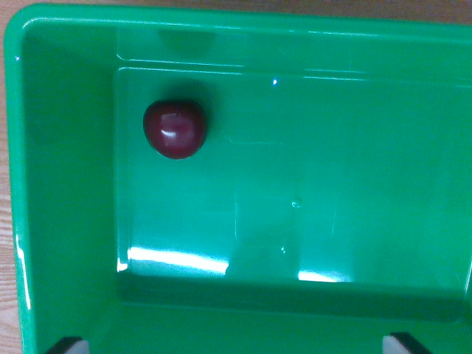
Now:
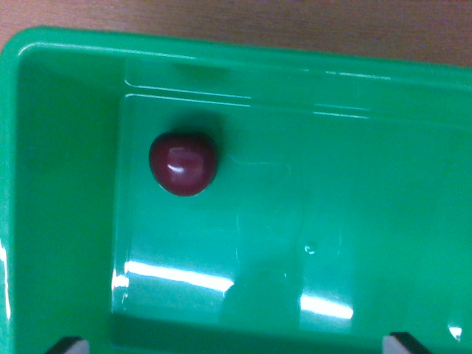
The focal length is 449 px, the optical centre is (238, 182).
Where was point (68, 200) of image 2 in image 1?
[72, 166]
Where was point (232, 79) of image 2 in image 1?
[216, 45]
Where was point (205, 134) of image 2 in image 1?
[195, 102]
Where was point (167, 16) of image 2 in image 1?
out of view
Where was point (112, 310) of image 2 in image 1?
[118, 271]
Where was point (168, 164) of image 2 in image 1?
[161, 130]
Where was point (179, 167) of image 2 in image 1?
[171, 132]
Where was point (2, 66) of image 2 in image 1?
[7, 41]
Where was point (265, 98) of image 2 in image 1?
[250, 65]
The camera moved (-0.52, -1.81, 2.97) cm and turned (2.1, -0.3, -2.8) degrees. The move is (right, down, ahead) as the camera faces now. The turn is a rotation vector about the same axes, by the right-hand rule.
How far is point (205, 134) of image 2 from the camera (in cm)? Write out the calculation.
Same point in image 1: (195, 102)
Lens distortion: small
With the camera's turn undone = (195, 102) rotated by (-2.1, 0.3, 2.8) degrees = (201, 117)
Parallax in y = 117 - 134 = -17 px
Pixels from centre = 117 - 182 = -65 px
Depth = (focal length * move down - pixels from centre * move ahead) / parallax = (449 * (-1.81) - (-65) * 2.97) / (-17) = (-812.69 - (-193.05)) / (-17) = -619.64 / (-17) = 36.4 cm
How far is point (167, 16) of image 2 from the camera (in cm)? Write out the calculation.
Same point in image 1: out of view, so can't triangulate
Estimated depth: about 36.2 cm
